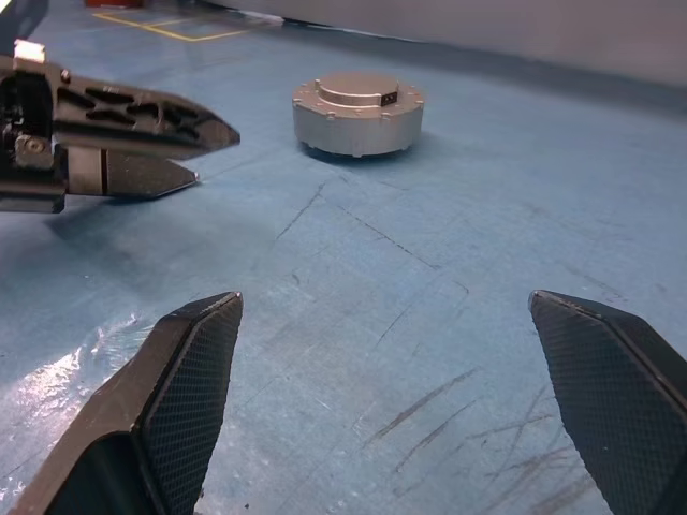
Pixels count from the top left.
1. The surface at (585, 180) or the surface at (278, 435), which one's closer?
the surface at (278, 435)
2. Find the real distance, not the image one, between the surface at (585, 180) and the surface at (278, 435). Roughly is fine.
0.28 metres
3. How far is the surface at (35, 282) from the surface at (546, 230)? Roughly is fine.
0.28 metres
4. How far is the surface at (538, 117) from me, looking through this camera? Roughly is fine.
0.41 metres
